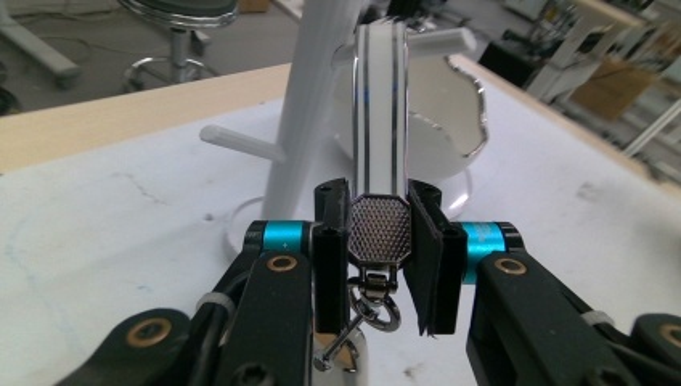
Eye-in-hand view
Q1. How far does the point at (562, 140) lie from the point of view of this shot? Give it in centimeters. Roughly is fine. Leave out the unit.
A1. 50

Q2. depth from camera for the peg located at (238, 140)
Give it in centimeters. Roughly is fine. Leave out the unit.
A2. 14

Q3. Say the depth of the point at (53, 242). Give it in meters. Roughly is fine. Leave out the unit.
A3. 0.19

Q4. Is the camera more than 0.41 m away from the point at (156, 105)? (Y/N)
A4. N

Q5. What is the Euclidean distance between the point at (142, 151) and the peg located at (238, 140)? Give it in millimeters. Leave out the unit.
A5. 153

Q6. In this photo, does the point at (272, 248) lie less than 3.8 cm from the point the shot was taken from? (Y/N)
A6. N

